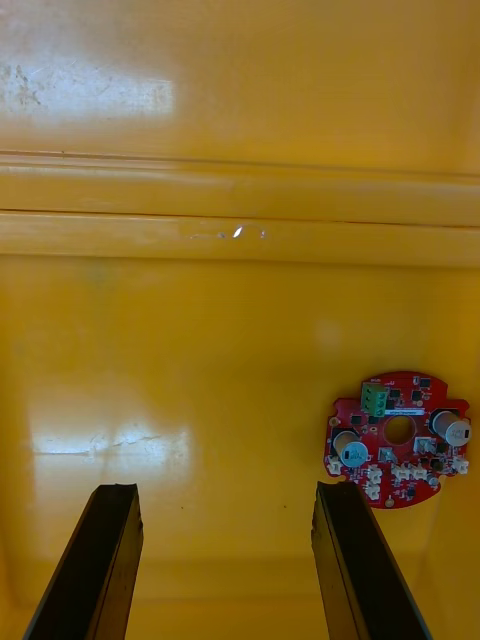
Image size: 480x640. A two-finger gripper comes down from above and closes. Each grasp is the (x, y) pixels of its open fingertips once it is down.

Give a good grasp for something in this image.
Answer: [[320, 460], [377, 429]]

